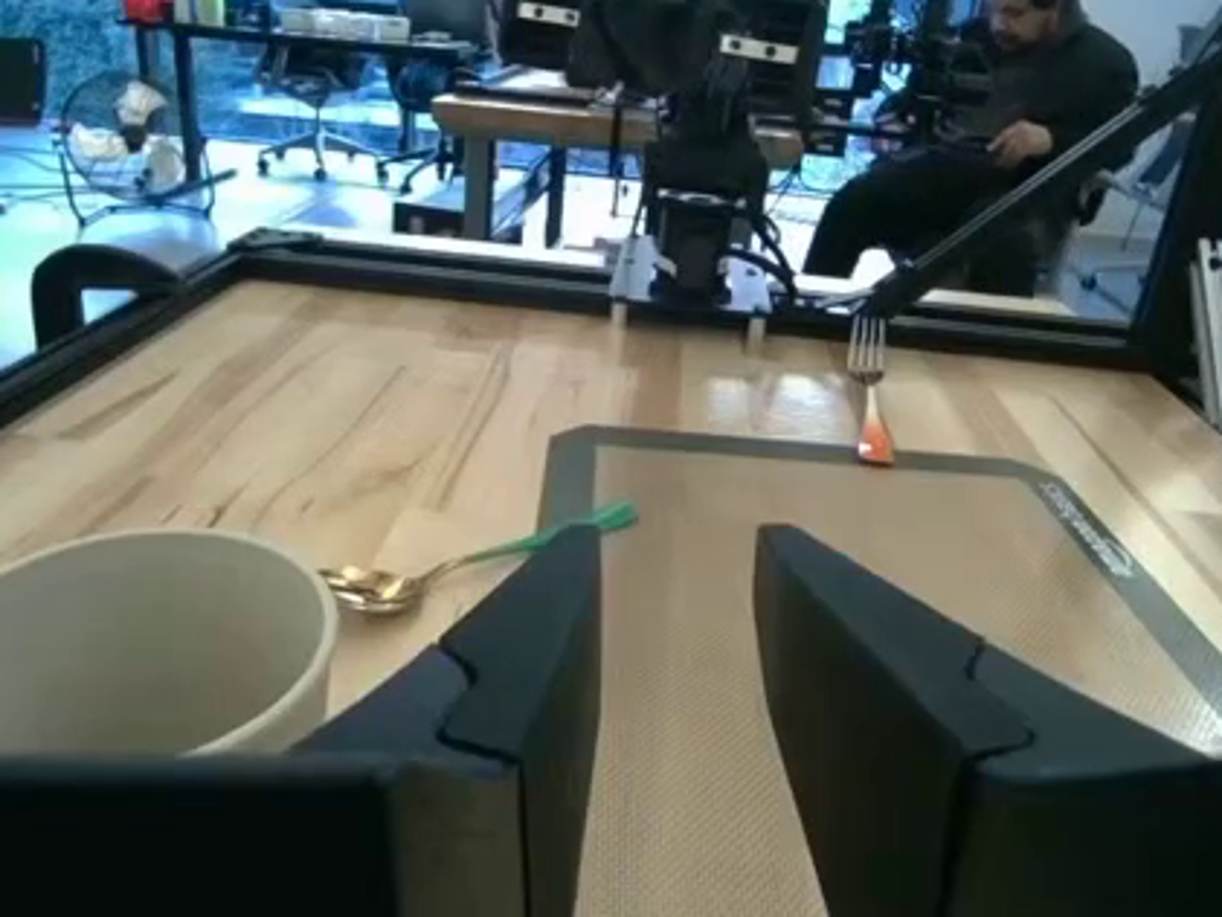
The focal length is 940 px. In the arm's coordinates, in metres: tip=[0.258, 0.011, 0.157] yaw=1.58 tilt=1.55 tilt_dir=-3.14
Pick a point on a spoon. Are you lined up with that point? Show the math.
Spoon: pixel (370, 590)
Going straight down, the gripper lands: below the image
Offset right in the image ≈ -0.100 m
Offset up in the image ≈ 0.244 m
Image right, in the arm's axes = (cos(yaw), sin(yaw)) = (cos(1.58), sin(1.58)) = (-0.009, 1.000)
Image up, in the arm's axes = (-sin(yaw), cos(yaw)) = (-1.000, -0.009)
Move = offset right × image right + offset up × image up = -0.100 × (-0.009, 1.000) + 0.244 × (-1.000, -0.009) = (-0.243, -0.102) m
Target = tip + move = (0.258, 0.011) + (-0.243, -0.102) = (0.015, -0.091) m
Length of the move = √((-0.243)² + (-0.102)²) = 0.264 m
Lined up (within 0.02 m)? 0.264 ≥ 0.02, so no
